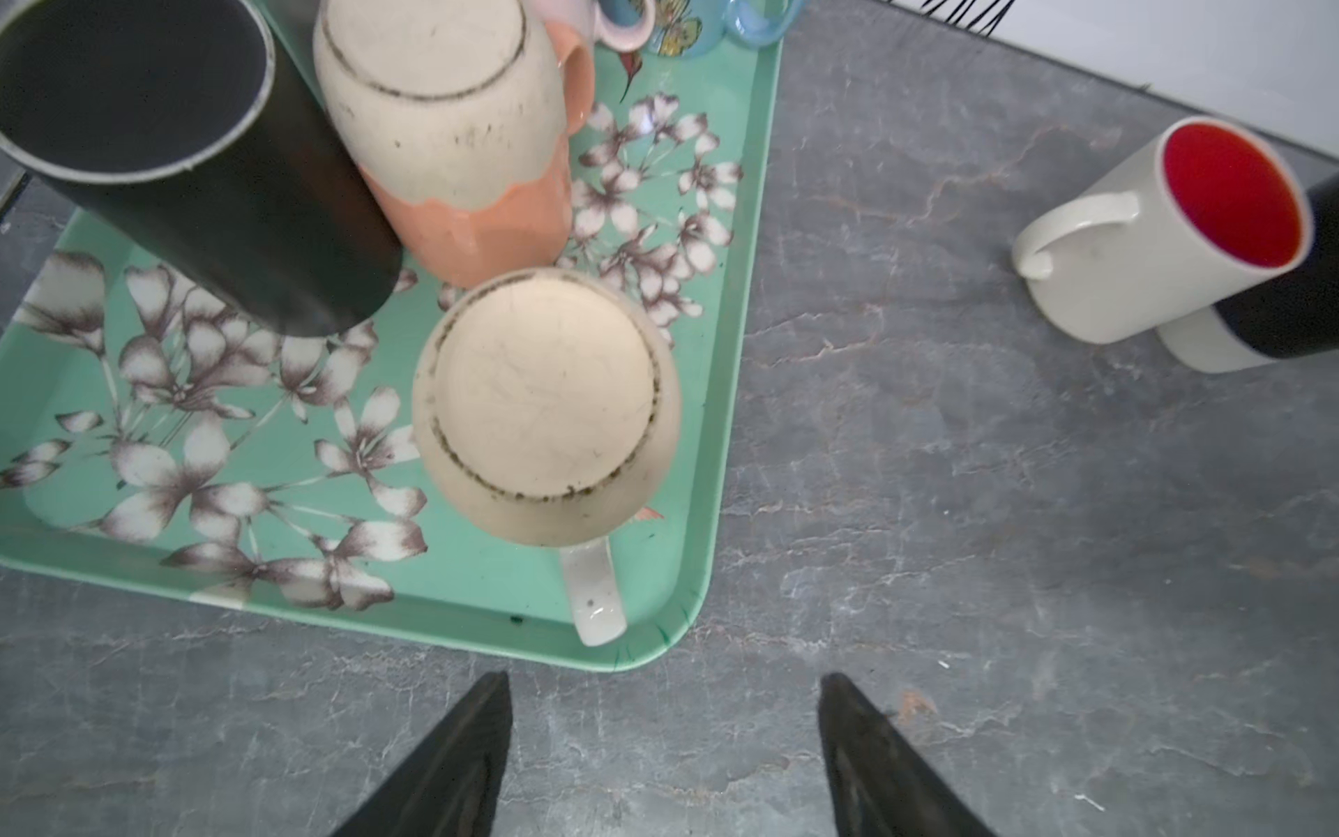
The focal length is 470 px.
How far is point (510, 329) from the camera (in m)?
0.14
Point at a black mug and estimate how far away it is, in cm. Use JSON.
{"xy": [181, 144], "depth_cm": 13.6}
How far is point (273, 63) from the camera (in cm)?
14.6
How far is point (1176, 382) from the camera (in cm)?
29.8
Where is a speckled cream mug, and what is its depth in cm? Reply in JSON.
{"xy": [544, 405], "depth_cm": 13.7}
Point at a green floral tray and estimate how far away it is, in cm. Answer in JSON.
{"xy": [464, 572], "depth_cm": 20.9}
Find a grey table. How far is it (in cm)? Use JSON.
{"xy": [942, 507], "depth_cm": 25.4}
